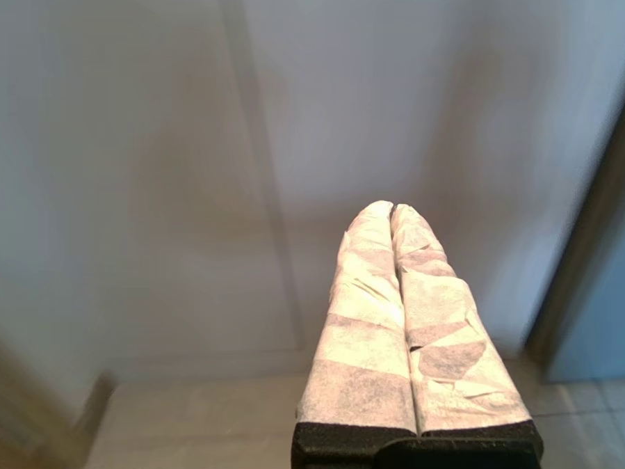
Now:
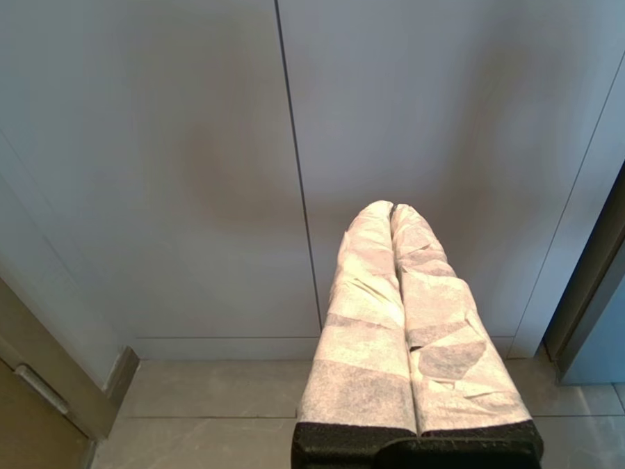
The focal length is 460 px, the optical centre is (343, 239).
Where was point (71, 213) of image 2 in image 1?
[34, 236]
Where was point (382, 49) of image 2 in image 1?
[351, 57]
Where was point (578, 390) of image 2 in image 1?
[561, 388]
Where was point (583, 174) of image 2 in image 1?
[558, 176]
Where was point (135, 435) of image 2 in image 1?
[114, 463]
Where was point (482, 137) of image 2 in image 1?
[457, 143]
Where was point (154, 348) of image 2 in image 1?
[131, 370]
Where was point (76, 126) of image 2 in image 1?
[35, 147]
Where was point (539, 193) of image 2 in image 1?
[516, 197]
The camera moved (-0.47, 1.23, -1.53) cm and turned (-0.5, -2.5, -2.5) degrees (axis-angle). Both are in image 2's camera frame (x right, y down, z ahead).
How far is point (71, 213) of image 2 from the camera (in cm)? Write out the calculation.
In image 1: (34, 236)
Lens distortion: small
With the camera's turn undone = (34, 236) rotated by (0.5, 2.5, 2.5) degrees = (63, 219)
Shift in x = 63 − 71 = -8 px, too small to triangulate
Depth by eye ≈ 79.0 cm
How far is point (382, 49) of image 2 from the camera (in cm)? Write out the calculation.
In image 1: (351, 57)
Lens distortion: small
With the camera's turn undone = (351, 57) rotated by (0.5, 2.5, 2.5) degrees = (379, 53)
Shift in y = 53 − 49 = 4 px, too small to triangulate
Depth by eye ≈ 59.8 cm
